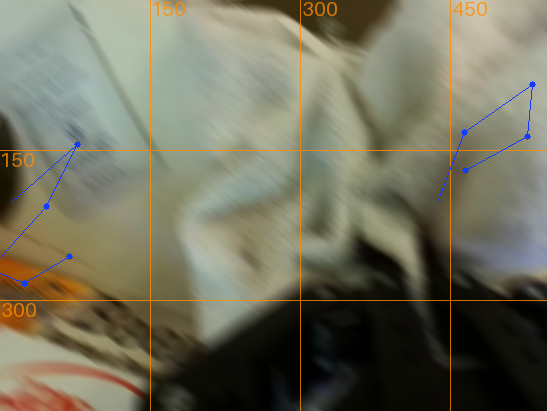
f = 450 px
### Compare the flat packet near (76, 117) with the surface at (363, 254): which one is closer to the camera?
surface at (363, 254)

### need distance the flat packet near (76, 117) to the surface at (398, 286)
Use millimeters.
167

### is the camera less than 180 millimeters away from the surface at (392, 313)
Yep

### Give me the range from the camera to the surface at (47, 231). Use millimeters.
243

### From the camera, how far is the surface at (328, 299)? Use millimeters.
115

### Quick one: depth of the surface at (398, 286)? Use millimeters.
121

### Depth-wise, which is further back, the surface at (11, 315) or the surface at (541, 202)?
surface at (11, 315)

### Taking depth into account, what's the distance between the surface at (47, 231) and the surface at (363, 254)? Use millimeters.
174

